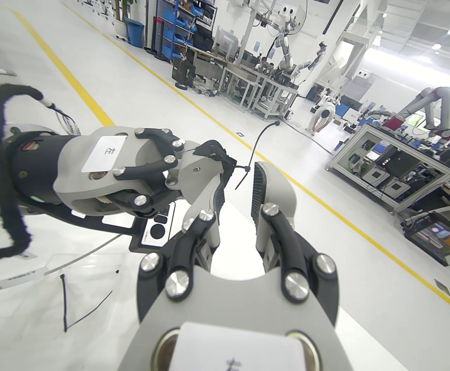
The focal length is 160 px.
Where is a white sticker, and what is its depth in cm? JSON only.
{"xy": [204, 347], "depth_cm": 4.2}
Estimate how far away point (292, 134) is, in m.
3.68
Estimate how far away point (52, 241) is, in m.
0.27
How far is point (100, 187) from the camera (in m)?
0.10
